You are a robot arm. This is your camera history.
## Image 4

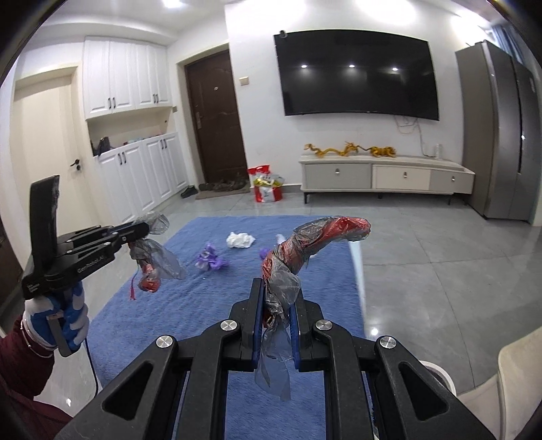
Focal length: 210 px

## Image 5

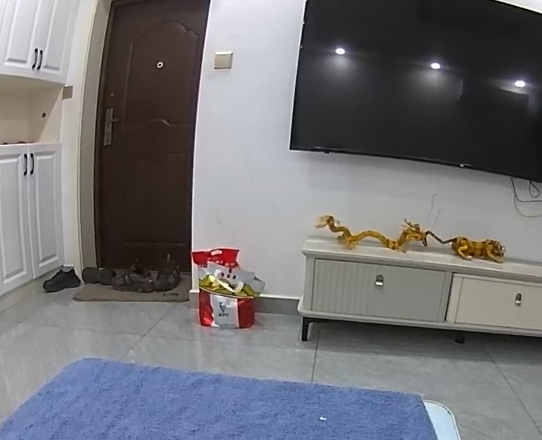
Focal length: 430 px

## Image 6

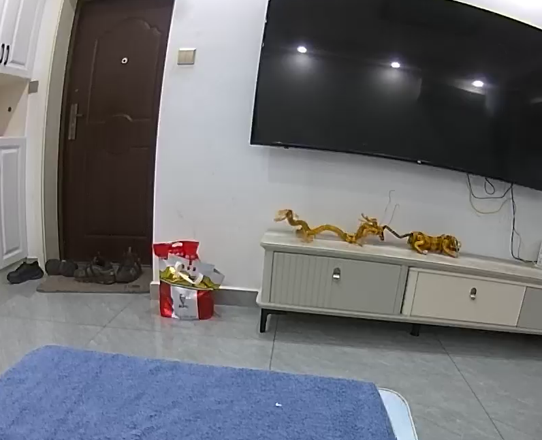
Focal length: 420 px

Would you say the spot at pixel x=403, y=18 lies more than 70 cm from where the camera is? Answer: yes
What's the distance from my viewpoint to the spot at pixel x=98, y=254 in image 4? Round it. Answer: approx. 13 cm
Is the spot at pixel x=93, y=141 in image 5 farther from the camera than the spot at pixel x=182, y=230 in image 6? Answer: yes
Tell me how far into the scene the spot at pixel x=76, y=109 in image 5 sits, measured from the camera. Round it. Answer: approx. 264 cm
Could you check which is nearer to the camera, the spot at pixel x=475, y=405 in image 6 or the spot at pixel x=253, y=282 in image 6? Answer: the spot at pixel x=475, y=405 in image 6
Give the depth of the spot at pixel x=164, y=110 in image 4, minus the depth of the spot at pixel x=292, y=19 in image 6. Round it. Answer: 45 cm
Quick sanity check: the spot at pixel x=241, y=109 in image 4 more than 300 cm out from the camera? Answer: no
